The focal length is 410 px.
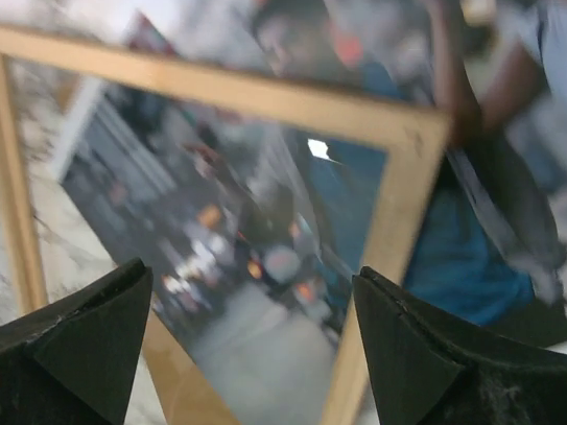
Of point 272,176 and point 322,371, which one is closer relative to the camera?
point 272,176

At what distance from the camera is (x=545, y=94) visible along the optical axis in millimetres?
158

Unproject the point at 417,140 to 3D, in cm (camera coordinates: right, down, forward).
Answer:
(5.5, -3.0, 17.3)

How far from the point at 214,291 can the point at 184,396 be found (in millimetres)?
120

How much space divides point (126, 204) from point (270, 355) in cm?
14.6

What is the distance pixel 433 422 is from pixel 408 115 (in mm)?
123

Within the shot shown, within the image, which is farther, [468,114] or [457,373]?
[468,114]

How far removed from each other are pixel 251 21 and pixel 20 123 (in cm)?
23.6

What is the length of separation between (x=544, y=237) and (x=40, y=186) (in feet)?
1.18

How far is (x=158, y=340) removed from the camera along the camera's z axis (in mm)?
325

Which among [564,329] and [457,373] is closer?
[457,373]

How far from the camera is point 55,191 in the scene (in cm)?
33.2

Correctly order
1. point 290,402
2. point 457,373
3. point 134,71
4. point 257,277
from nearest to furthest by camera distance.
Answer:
point 457,373 → point 134,71 → point 257,277 → point 290,402

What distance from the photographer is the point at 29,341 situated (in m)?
0.08

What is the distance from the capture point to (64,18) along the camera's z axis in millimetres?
265

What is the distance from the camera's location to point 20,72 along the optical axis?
304 millimetres

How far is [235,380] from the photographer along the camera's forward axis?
0.30m

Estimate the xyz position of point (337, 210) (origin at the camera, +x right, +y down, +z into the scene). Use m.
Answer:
(0.028, -0.001, 0.214)

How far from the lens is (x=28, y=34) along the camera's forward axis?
272 millimetres

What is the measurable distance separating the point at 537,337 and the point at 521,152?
0.09 m

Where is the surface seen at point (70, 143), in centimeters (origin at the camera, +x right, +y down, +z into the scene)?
(-15.7, -5.1, 29.6)

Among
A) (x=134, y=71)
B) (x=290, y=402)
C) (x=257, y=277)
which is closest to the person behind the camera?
(x=134, y=71)

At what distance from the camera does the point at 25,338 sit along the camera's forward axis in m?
0.08
